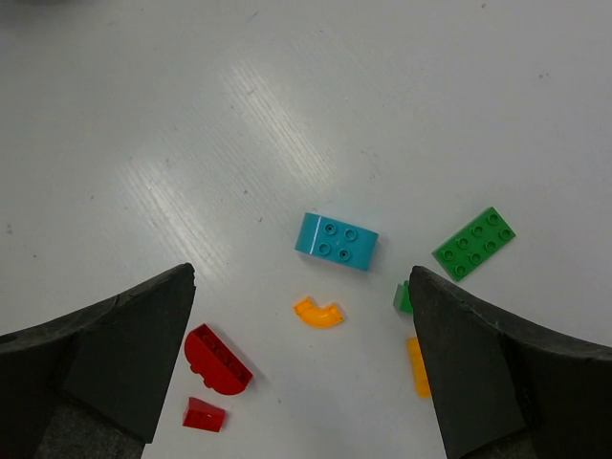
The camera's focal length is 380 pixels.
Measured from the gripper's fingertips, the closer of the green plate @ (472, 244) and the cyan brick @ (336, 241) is the cyan brick.
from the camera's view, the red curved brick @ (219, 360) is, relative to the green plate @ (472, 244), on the left.
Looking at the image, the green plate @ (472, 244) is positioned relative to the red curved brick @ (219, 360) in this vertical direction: up.
